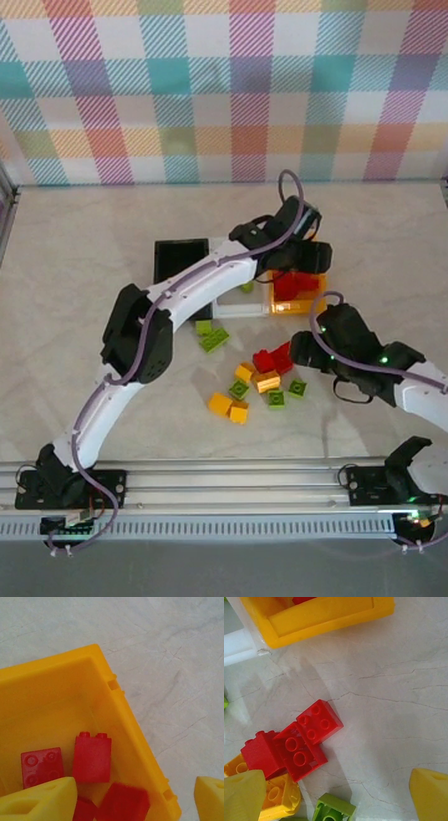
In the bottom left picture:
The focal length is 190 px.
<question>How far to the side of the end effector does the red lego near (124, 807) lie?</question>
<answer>Left: 0.008 metres.</answer>
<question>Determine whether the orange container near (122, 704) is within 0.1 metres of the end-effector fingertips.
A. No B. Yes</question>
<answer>B</answer>
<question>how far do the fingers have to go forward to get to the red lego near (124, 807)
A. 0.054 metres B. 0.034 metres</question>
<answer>B</answer>
